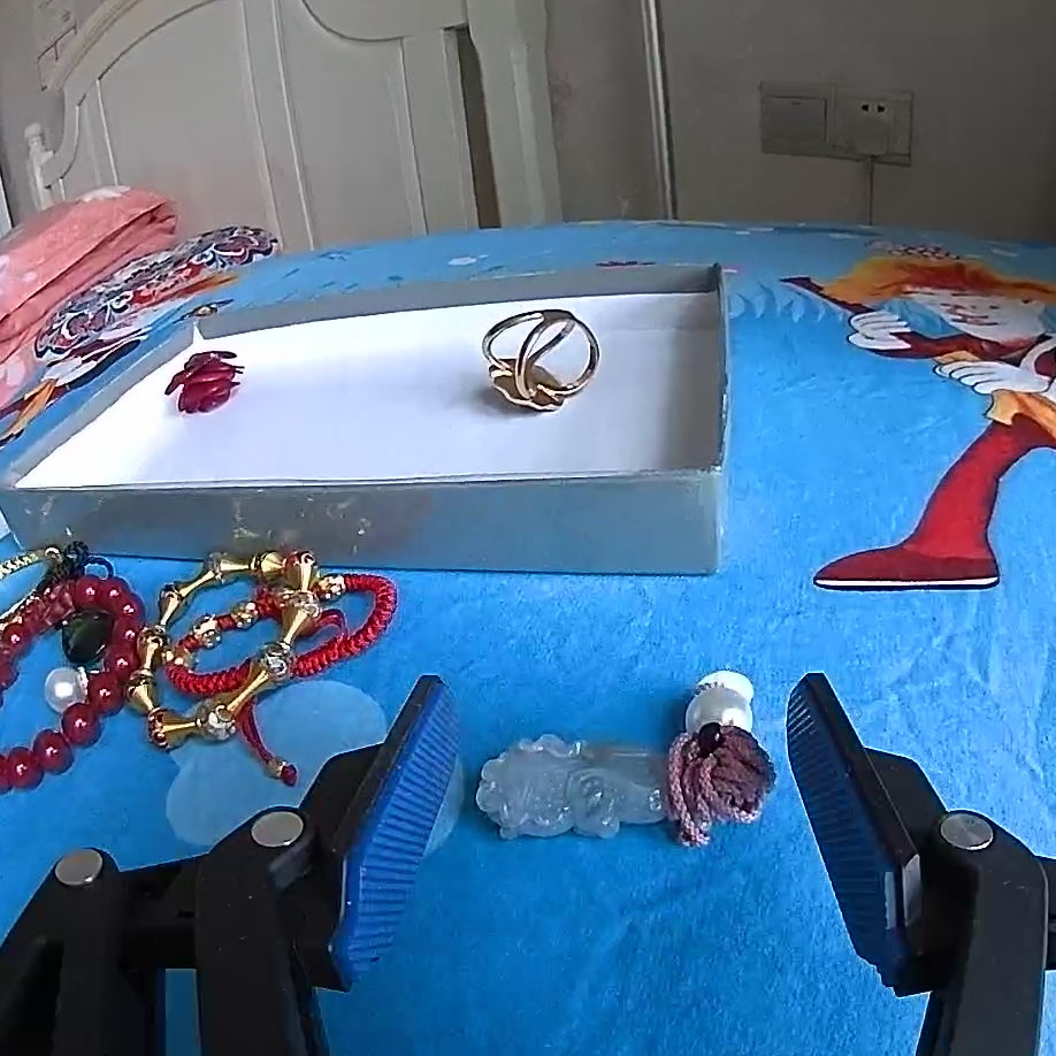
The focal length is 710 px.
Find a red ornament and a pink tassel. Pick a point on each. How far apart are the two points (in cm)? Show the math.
Red ornament: at (211, 373), depth ≈ 30.1 cm
Pink tassel: at (721, 778), depth ≈ 12.4 cm
Offset in the image plane ≈ 25.0 cm
Depth offset = 30.1 - 12.4 = 17.7 cm
Distance = sqrt(offset in the image plane^2 + depth offset^2) = sqrt(25.0^2 + 17.7^2) = 30.6 cm
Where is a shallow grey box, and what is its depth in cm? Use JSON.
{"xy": [639, 519], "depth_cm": 17.6}
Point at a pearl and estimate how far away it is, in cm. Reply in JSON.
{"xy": [63, 685], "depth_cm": 15.4}
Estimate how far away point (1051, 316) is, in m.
0.332
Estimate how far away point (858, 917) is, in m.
0.075
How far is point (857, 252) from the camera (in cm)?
42.7
